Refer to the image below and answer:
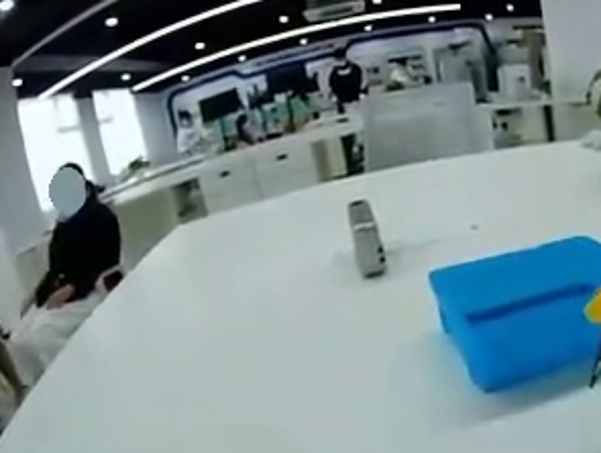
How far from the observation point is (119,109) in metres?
5.368

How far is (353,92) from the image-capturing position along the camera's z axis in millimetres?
5190

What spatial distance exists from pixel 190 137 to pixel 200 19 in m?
1.485

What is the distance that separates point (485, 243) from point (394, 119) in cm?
123.3

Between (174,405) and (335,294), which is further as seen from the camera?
(335,294)

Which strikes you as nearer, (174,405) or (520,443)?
(520,443)

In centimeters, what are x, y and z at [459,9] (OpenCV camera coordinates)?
(181.0, -290.8, 485.4)

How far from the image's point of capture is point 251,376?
39.5 centimetres

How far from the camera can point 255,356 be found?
16.86 inches

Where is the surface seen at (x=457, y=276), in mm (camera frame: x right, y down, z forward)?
(140, 44, 366)

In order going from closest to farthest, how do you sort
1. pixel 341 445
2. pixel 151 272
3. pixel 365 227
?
pixel 341 445
pixel 365 227
pixel 151 272

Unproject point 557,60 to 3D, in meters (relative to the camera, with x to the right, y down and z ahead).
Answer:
(2.134, -1.598, 3.166)

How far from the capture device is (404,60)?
4.997m

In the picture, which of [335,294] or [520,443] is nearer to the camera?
[520,443]

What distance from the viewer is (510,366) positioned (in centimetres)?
26.4

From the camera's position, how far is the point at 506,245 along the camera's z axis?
0.503 meters

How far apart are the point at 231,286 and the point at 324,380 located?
30.8cm

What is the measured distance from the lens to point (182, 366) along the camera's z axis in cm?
45.4

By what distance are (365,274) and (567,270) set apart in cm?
24.1

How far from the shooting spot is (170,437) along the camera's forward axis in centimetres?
34.1

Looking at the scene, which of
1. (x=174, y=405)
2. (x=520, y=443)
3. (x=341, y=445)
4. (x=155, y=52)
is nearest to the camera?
(x=520, y=443)

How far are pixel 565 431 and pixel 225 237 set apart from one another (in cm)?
79.0

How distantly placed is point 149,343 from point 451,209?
0.515 metres
